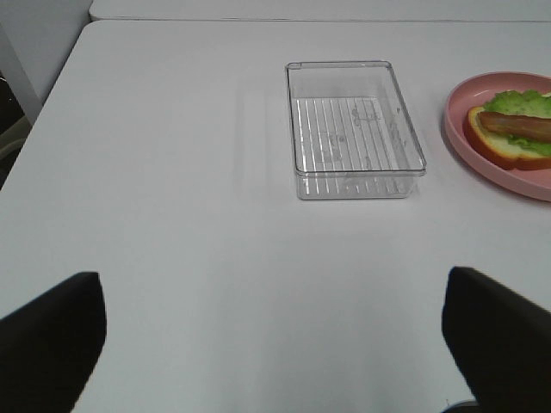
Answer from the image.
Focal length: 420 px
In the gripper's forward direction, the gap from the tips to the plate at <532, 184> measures 306mm.
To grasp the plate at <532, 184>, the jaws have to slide right.
